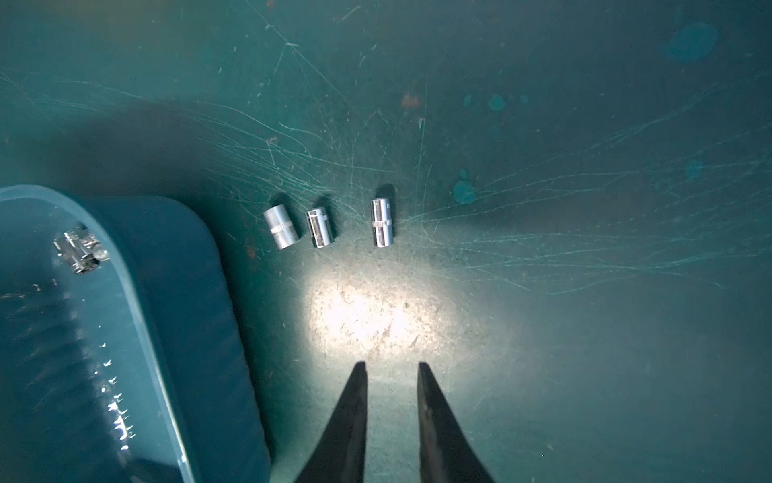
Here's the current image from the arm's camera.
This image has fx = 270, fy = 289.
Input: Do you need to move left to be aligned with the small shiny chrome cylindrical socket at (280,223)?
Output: yes
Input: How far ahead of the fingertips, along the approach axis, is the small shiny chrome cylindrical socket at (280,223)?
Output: The small shiny chrome cylindrical socket at (280,223): 0.082 m.
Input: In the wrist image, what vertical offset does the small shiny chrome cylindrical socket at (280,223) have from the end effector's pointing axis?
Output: A correction of 0.022 m up.
